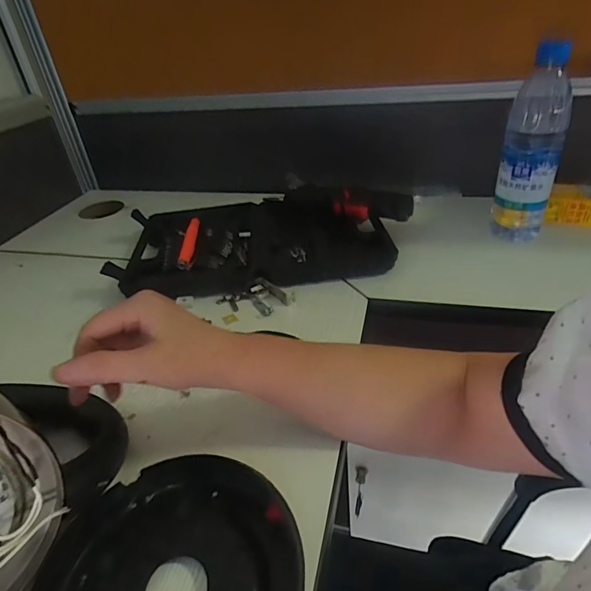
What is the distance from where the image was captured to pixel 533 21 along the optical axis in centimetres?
41.8

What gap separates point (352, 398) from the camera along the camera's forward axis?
0.310m

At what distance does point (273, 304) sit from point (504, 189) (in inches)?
12.64

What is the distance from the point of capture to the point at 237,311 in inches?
19.14

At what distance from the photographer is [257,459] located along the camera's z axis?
335 mm

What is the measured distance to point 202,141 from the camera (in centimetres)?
76.5

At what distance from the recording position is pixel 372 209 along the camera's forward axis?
55.1cm

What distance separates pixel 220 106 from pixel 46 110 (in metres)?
0.334

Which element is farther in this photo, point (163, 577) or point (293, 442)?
point (293, 442)

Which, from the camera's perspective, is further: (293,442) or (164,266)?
(164,266)

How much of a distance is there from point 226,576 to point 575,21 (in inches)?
25.22

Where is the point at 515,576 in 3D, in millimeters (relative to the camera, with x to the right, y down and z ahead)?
(221, 283, 423)

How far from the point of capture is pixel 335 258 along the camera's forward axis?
0.534m

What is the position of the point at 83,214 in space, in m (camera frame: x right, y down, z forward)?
(-0.381, -0.145, 0.756)

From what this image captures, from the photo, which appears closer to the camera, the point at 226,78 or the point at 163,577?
the point at 163,577

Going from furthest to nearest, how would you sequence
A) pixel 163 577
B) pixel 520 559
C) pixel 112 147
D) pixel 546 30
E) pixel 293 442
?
pixel 112 147 → pixel 520 559 → pixel 546 30 → pixel 293 442 → pixel 163 577

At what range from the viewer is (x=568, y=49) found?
0.445 metres

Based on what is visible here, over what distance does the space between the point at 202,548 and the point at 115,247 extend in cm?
49.0

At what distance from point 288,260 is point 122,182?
0.506 meters

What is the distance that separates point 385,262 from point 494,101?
0.959ft

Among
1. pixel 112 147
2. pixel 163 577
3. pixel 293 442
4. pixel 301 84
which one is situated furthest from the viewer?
pixel 112 147

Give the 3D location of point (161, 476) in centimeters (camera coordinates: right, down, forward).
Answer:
(-9.7, 13.2, 30.6)

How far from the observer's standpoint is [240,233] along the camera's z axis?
59.9cm
